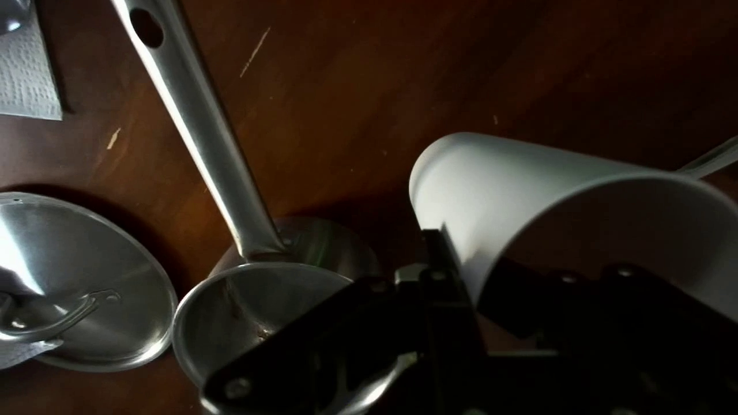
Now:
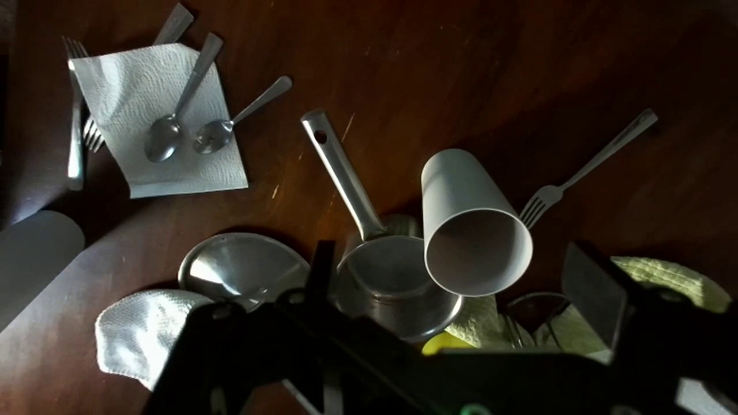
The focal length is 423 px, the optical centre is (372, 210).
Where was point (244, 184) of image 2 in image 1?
[55, 114]
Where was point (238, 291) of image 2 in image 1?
[42, 290]
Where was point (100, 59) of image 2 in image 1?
out of view
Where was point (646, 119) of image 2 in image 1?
[735, 148]
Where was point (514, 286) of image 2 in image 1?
hidden
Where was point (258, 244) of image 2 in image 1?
[78, 221]
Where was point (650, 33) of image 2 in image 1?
out of view
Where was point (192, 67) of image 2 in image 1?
out of view
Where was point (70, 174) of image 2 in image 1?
out of view
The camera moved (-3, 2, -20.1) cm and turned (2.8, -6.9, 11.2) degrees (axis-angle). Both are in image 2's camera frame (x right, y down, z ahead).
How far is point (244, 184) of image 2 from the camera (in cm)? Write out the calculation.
In image 1: (55, 114)
Lens distortion: small
Corrected for the turn = (55, 114) rotated by (-2.8, 6.9, -11.2) degrees = (120, 195)
Disparity in x = 120 - 244 = -124 px
Pixels from centre = 120 - 372 = -252 px
Depth = (focal length × move right - pixels from centre × move ahead) / disparity = (423 × (-3) - (-252) × (-20.1)) / (-124) = (-1269 - 5065.2) / (-124) = -6334.2 / (-124) = 51.1 cm
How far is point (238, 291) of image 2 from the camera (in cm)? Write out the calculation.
In image 1: (42, 290)
Lens distortion: small
Corrected for the turn = (42, 290) rotated by (-2.8, 6.9, -11.2) degrees = (135, 358)
Disparity in x = 135 - 238 = -103 px
Pixels from centre = 135 - 372 = -237 px
Depth = (focal length × move right - pixels from centre × move ahead) / disparity = (423 × (-3) - (-237) × (-20.1)) / (-103) = (-1269 - 4763.7) / (-103) = -6032.7 / (-103) = 58.6 cm
